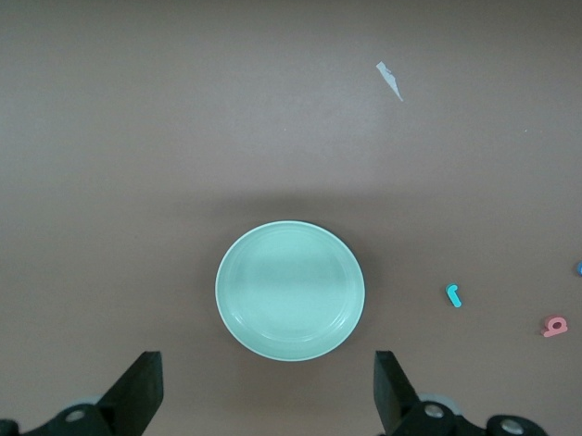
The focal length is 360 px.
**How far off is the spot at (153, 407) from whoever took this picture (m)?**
0.14

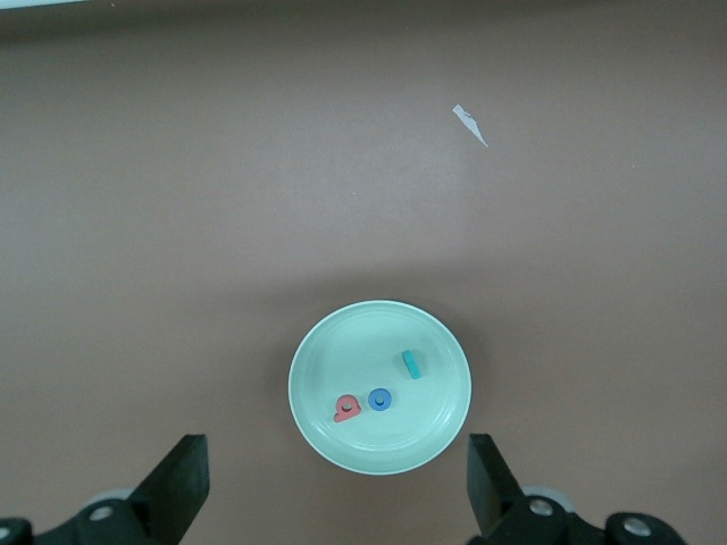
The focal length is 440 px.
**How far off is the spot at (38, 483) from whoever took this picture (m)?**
0.52

